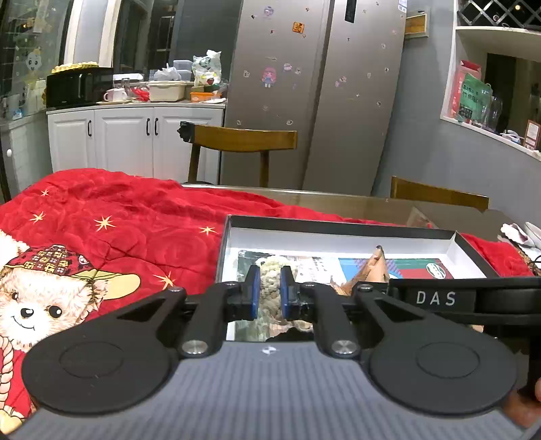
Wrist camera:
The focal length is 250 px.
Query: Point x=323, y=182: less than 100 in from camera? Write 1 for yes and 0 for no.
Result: 1
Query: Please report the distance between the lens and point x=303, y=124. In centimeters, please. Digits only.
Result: 125.8
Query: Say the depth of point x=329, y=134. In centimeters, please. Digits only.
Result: 130.3
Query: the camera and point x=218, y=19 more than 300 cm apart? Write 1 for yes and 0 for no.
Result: 0
